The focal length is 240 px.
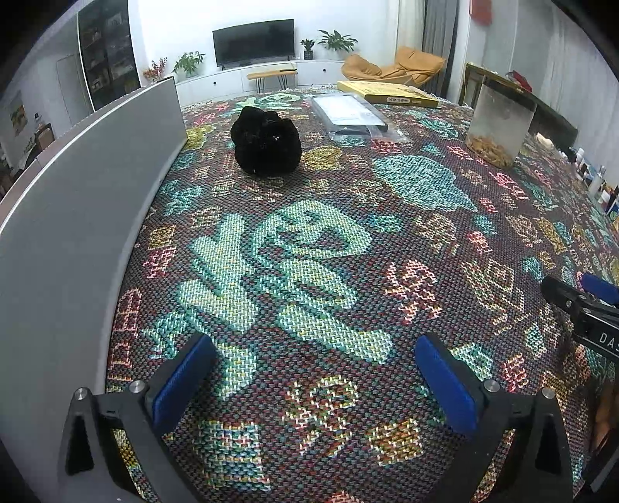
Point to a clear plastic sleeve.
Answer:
[350,116]

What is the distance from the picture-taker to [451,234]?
0.15 metres

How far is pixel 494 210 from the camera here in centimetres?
17.4

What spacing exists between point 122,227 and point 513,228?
1.089 feet

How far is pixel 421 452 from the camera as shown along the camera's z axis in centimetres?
7.6

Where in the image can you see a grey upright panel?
(77, 216)

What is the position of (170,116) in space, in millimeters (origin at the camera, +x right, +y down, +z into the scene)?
(-167, -176, 203)

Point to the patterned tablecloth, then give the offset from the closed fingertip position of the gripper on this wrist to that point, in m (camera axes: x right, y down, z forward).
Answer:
(317, 270), offset (0.003, -0.032, 0.006)

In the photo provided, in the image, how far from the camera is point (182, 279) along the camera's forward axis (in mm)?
132

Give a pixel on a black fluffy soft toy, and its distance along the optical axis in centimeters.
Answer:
[266, 144], 16.7 centimeters

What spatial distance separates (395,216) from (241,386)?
0.15 m

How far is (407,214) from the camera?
16.6cm

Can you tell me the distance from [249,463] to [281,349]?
0.06 metres

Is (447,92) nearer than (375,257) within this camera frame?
No

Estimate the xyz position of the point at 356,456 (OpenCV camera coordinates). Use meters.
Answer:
(0.019, 0.083, 0.078)

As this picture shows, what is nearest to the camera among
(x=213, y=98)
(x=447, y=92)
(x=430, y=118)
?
(x=430, y=118)

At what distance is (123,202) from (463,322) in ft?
0.81

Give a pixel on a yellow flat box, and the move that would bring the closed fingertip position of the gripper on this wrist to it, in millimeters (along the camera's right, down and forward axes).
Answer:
(386,93), offset (138, -356, 214)

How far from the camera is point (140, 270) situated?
0.447ft

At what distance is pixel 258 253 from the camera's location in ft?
0.48

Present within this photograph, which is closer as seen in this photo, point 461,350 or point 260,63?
point 461,350

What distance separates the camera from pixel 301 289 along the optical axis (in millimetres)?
130
